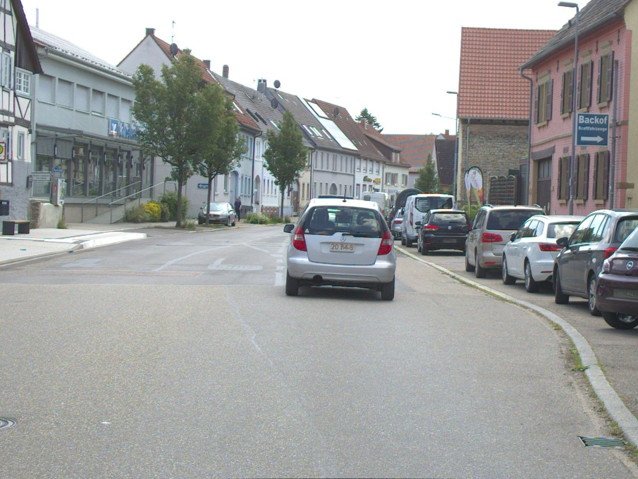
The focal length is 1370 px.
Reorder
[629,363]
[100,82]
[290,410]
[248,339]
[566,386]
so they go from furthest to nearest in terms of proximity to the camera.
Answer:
[100,82] > [248,339] > [629,363] > [566,386] > [290,410]

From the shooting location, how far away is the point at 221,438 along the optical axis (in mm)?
8944

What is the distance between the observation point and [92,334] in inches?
604

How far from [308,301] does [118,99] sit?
55.7 metres

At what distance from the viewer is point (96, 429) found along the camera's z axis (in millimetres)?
9063

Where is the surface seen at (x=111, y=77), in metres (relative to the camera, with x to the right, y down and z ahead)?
(-11.12, -8.61, 73.37)

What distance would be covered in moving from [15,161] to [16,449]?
133ft

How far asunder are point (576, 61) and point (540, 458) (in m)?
43.5

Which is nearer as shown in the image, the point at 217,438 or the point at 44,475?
the point at 44,475

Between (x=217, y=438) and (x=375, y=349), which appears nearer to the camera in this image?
(x=217, y=438)

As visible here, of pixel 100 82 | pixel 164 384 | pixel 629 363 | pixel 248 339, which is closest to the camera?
pixel 164 384

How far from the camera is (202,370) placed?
484 inches

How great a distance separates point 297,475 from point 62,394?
339cm

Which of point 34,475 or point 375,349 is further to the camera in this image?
point 375,349

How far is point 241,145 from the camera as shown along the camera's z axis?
77298mm

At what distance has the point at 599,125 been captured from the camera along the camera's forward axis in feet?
137

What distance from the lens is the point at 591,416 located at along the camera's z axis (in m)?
10.3

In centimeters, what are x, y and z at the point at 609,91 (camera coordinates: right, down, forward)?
(955, -485, 4484)

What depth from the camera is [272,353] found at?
13.9m

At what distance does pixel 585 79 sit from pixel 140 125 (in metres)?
36.9

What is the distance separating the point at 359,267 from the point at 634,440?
11882 mm

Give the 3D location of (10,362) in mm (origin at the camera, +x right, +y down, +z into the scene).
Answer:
(-2860, 1132, 12719)

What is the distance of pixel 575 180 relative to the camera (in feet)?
164
